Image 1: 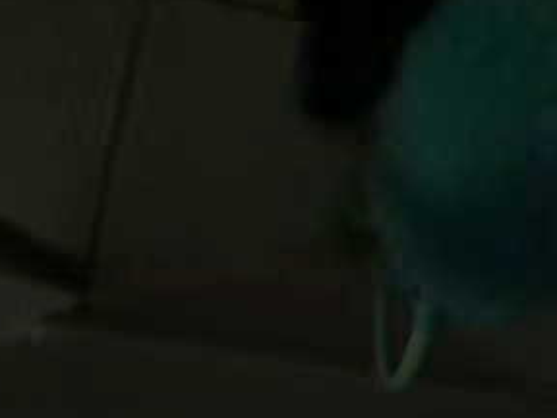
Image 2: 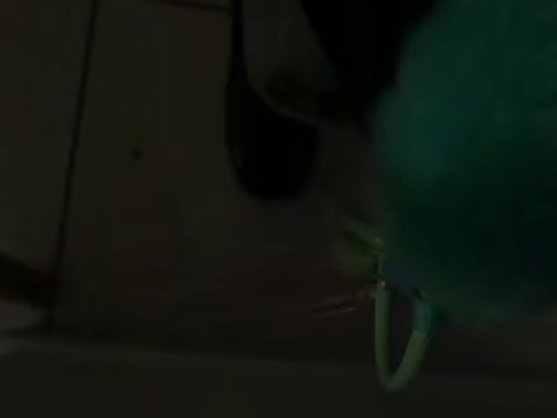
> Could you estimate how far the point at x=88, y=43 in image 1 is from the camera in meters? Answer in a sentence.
Seen from the camera, the point at x=88, y=43 in image 1 lies at a depth of 0.665 metres.
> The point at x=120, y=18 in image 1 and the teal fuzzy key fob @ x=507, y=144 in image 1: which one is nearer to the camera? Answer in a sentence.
Of the point at x=120, y=18 in image 1 and the teal fuzzy key fob @ x=507, y=144 in image 1, the shallower in depth is the teal fuzzy key fob @ x=507, y=144 in image 1.
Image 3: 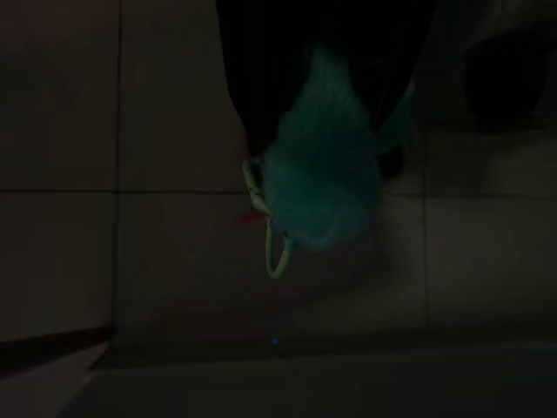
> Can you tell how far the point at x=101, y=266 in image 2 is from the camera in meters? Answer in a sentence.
The range from the camera to the point at x=101, y=266 in image 2 is 0.623 metres.
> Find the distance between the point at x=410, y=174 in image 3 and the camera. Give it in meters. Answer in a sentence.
Relative to the camera, the point at x=410, y=174 in image 3 sits at a depth of 0.691 metres.
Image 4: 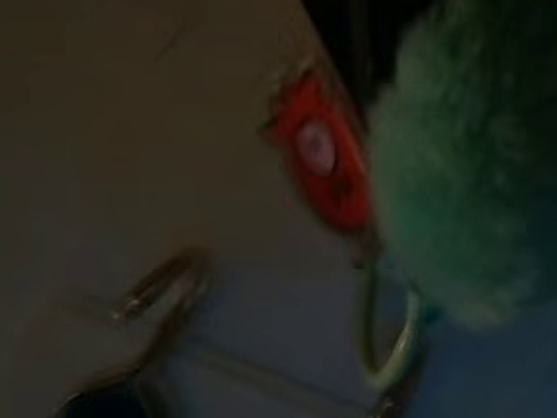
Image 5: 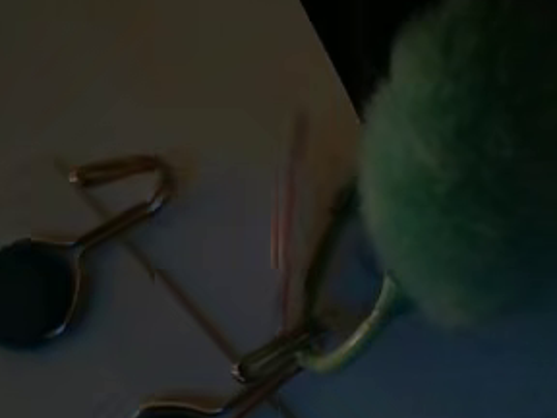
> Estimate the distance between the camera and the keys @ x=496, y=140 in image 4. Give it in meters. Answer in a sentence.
In camera coordinates, the keys @ x=496, y=140 in image 4 has a depth of 0.067 metres.
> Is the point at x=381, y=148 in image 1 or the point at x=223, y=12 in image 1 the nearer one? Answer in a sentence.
Depth-wise, of the point at x=381, y=148 in image 1 and the point at x=223, y=12 in image 1, the nearer is the point at x=381, y=148 in image 1.
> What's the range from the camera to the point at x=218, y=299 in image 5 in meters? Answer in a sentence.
Measured from the camera, the point at x=218, y=299 in image 5 is 0.176 metres away.
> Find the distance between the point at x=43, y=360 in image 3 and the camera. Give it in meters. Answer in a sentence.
The camera's distance to the point at x=43, y=360 in image 3 comes out to 0.442 metres.
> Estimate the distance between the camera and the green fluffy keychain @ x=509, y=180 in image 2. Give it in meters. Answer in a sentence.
In camera coordinates, the green fluffy keychain @ x=509, y=180 in image 2 has a depth of 0.070 metres.
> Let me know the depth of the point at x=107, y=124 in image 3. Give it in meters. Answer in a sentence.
The camera is separated from the point at x=107, y=124 in image 3 by 0.625 metres.
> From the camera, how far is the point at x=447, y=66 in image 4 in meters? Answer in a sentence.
The point at x=447, y=66 in image 4 has a depth from the camera of 0.069 metres.
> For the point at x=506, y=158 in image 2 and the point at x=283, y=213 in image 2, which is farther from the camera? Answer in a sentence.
Given the point at x=506, y=158 in image 2 and the point at x=283, y=213 in image 2, the farther one from the lens is the point at x=283, y=213 in image 2.
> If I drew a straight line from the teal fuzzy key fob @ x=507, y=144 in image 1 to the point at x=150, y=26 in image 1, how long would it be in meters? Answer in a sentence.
The Euclidean distance from the teal fuzzy key fob @ x=507, y=144 in image 1 to the point at x=150, y=26 in image 1 measures 0.624 metres.
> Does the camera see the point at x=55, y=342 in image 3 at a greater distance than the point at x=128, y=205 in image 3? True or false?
False
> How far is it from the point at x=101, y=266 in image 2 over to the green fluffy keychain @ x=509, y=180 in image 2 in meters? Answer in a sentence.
The 3D distance between the point at x=101, y=266 in image 2 and the green fluffy keychain @ x=509, y=180 in image 2 comes to 0.577 metres.
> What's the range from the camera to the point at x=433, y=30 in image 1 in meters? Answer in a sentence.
As far as I can tell, the point at x=433, y=30 in image 1 is 0.070 metres from the camera.
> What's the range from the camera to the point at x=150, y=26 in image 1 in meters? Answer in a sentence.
The camera's distance to the point at x=150, y=26 in image 1 comes out to 0.663 metres.
